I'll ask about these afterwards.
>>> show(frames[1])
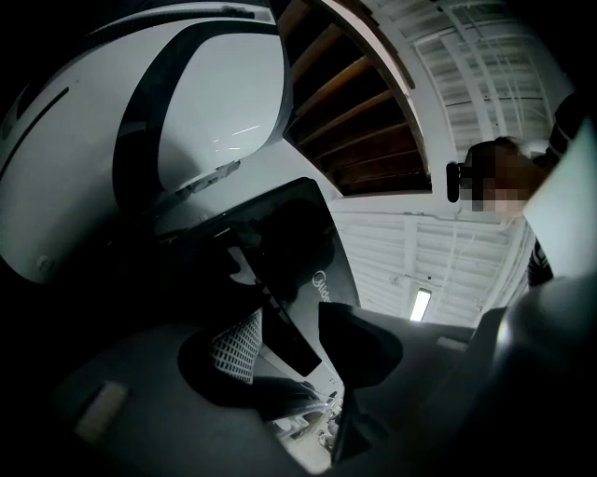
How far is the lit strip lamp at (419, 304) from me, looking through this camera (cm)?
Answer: approx. 166 cm
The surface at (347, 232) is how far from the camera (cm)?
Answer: approx. 288 cm
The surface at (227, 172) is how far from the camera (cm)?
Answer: approx. 104 cm
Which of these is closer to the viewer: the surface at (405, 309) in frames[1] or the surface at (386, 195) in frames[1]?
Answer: the surface at (386, 195) in frames[1]
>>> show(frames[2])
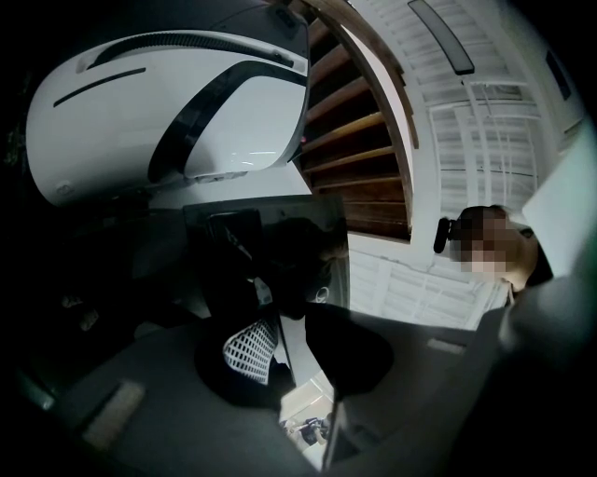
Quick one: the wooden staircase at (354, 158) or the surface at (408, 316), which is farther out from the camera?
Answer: the surface at (408, 316)
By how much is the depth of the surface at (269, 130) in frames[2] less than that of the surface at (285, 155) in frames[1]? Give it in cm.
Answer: 127 cm
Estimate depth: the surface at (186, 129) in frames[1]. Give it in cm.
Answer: approx. 17 cm
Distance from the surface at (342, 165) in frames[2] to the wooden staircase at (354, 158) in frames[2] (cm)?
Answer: approx. 26 cm
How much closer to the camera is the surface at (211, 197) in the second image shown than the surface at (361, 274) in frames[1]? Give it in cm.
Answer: 183 cm
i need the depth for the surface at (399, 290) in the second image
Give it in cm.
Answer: approx. 177 cm
